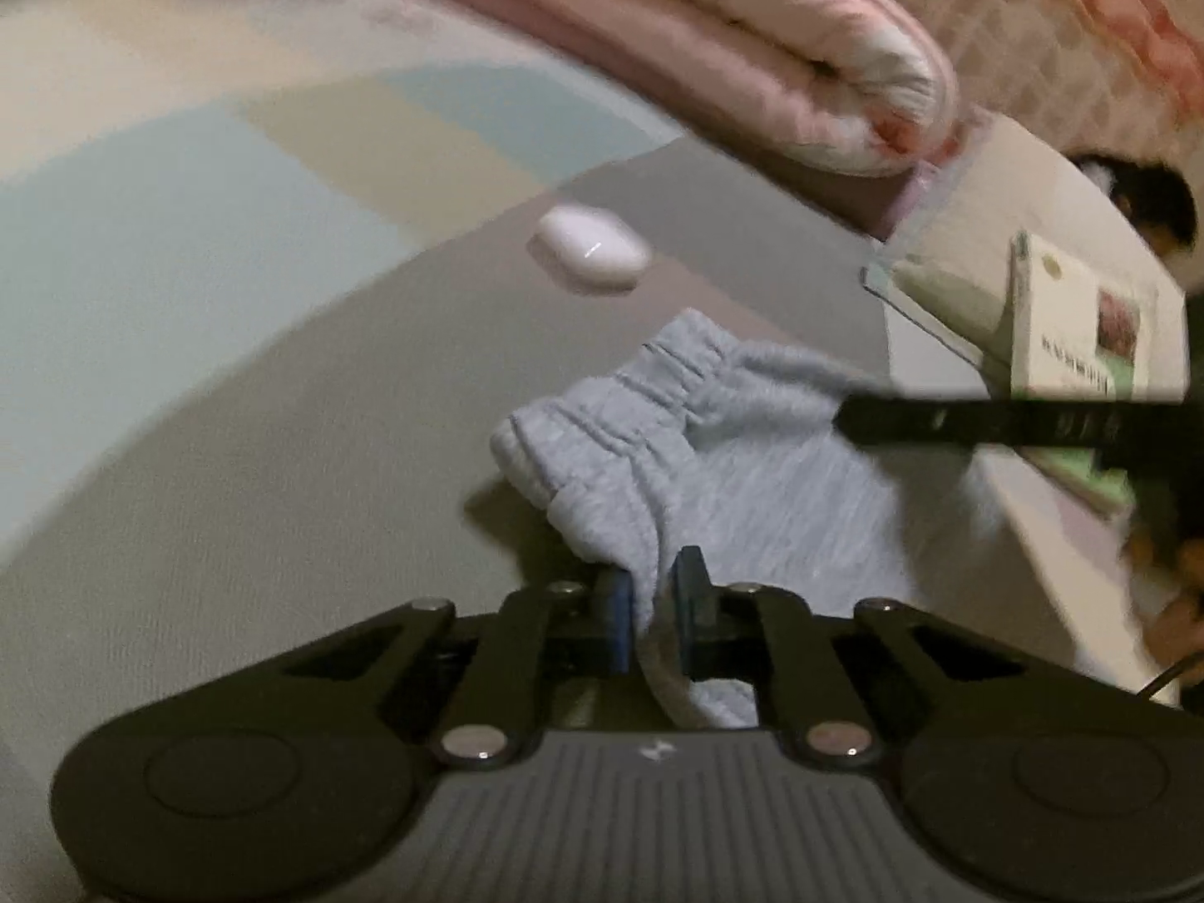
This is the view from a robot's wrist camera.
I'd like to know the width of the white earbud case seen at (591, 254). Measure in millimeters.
56 millimeters.
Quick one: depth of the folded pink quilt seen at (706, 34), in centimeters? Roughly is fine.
58 centimeters.
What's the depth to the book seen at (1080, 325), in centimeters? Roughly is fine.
48 centimeters.
